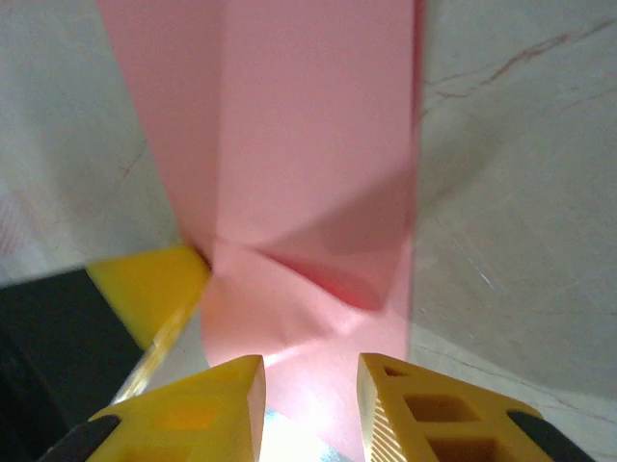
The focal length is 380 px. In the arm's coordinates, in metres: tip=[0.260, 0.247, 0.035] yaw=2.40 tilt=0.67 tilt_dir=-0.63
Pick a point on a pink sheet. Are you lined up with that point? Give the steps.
Pink sheet: pixel (275, 106)
Going straight down, the gripper lands at: (362, 318)
Offset right in the picture ≈ -0.027 m
Offset up in the picture ≈ 0.057 m
Picture right, in the arm's axes = (cos(yaw), sin(yaw)) = (cos(2.40), sin(2.40)) = (-0.737, 0.675)
Picture up, in the arm's axes = (-sin(yaw), cos(yaw)) = (-0.675, -0.737)
Move = offset right * picture right + offset up * picture up = -0.027 * (-0.737, 0.675) + 0.057 * (-0.675, -0.737) = (-0.019, -0.060) m
Target = tip + move = (0.260, 0.247) + (-0.019, -0.060) = (0.241, 0.187) m
Length of the move = sqrt((-0.019)^2 + (-0.060)^2) = 0.063 m
Lined up (within 0.02 m)? 0.063 >= 0.02, so no
